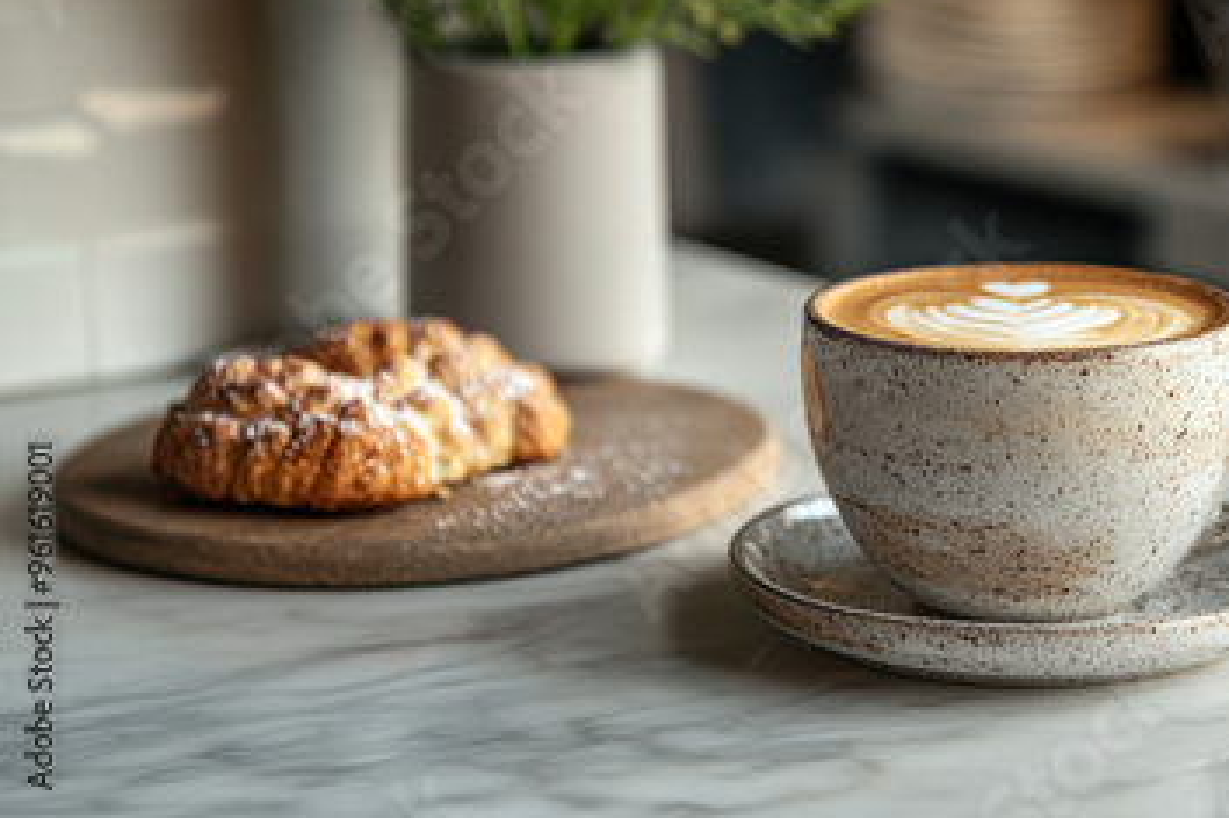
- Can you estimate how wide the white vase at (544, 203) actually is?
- 91 millimetres.
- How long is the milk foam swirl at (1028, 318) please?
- 86 millimetres.
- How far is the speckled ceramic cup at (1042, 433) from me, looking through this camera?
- 805 millimetres.
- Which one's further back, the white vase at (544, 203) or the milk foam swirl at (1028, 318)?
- The white vase.
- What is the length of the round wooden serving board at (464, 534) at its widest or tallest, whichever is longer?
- 207 millimetres.
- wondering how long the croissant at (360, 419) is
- 118 millimetres.
